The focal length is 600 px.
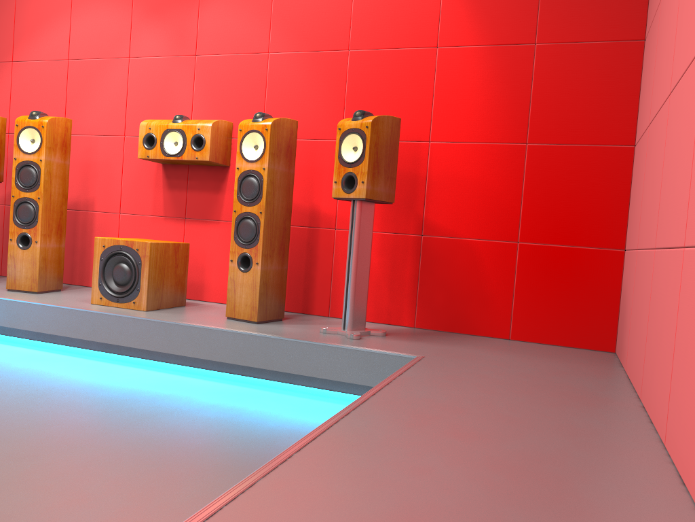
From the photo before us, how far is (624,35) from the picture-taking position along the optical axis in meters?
2.89

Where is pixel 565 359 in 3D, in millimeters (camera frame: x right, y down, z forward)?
(962, 432, 2653)

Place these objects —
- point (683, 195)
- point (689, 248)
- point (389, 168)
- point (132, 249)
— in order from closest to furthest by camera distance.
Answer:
1. point (689, 248)
2. point (683, 195)
3. point (389, 168)
4. point (132, 249)

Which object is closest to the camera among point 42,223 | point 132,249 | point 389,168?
point 389,168

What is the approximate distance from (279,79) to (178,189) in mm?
933

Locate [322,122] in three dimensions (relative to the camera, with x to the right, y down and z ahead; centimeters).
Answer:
(-14, -79, 342)

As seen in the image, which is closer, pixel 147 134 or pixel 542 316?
pixel 542 316

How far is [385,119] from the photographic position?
9.15ft

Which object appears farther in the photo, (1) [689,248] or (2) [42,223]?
(2) [42,223]

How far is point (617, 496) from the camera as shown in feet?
3.85

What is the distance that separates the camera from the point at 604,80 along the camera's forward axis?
2920mm

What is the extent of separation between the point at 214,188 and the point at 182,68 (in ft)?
2.56

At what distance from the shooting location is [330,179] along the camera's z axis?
3.41m

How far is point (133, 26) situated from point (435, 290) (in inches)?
101

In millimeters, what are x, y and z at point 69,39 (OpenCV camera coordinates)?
(-1859, -1482, 4026)

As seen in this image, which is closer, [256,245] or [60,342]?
[256,245]

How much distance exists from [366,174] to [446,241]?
0.70 meters

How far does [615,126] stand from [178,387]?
2.38 m

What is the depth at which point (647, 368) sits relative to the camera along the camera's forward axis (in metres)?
1.90

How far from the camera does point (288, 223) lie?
3.12 m

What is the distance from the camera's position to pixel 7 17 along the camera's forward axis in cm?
421

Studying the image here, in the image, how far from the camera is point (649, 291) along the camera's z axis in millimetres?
2004

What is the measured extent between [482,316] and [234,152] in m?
1.74
